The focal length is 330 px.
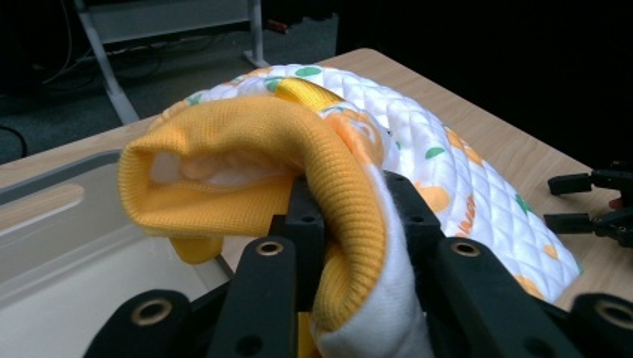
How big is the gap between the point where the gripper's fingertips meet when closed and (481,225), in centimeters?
5.2

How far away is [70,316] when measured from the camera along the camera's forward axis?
25.7 centimetres

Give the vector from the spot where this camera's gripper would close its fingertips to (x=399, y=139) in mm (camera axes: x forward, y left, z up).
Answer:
(32, -27, 25)

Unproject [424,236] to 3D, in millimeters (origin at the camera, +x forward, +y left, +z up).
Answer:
(77, -26, -14)

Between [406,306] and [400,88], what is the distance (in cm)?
52.2

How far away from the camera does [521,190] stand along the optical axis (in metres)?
0.406

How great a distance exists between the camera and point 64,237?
277 millimetres

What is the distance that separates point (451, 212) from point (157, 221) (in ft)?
0.339

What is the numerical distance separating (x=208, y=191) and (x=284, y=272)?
2.70 inches

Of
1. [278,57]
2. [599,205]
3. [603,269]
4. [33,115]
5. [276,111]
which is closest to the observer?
[276,111]

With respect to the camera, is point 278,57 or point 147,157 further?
point 278,57

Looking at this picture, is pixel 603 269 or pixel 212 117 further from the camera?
pixel 603 269

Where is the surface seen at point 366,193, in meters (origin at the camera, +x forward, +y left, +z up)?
(0.080, -0.012, -0.003)

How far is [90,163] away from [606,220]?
47.4 centimetres

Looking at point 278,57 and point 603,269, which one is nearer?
point 603,269

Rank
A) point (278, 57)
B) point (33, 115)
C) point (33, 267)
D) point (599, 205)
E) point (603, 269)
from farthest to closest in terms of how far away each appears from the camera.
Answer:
point (278, 57)
point (33, 115)
point (599, 205)
point (603, 269)
point (33, 267)

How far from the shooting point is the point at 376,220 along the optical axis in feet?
0.249

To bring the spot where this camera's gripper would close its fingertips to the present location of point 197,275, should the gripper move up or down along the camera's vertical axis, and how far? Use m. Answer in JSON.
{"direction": "down", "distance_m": 0.079}

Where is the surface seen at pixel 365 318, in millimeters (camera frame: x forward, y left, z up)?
(68, -10, -29)

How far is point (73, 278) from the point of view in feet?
0.907

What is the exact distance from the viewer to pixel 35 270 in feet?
0.887

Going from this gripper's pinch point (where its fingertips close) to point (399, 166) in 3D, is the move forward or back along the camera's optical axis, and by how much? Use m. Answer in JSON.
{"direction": "forward", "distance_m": 0.019}

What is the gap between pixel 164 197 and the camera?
0.119 metres

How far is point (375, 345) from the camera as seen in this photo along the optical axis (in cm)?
6.8

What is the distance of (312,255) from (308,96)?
6.0 cm

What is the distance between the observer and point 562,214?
0.349 metres
